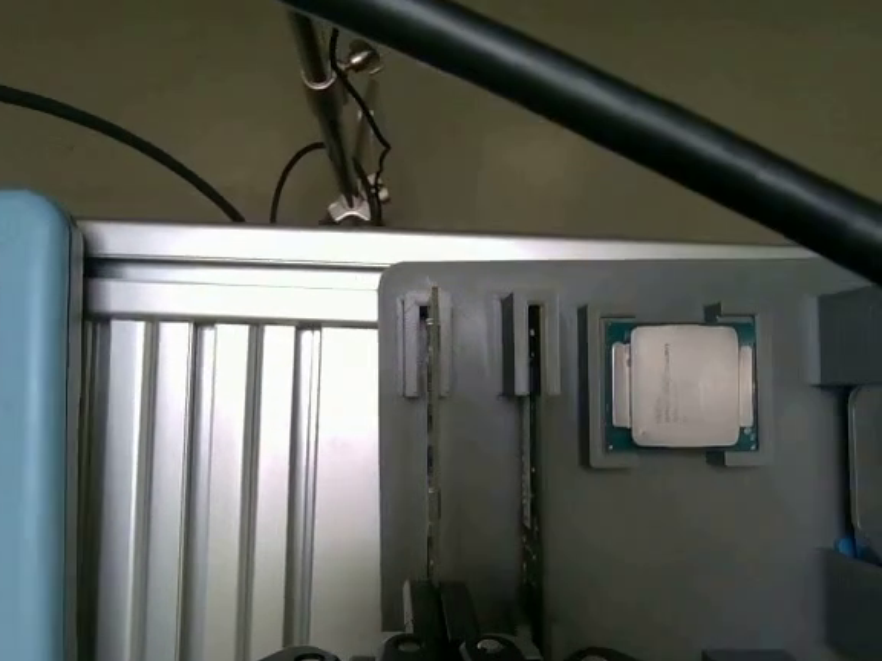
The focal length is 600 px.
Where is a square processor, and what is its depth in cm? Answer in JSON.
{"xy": [683, 378], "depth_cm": 20.7}
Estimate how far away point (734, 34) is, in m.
1.132
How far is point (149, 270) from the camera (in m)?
0.232
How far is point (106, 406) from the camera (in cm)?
22.8
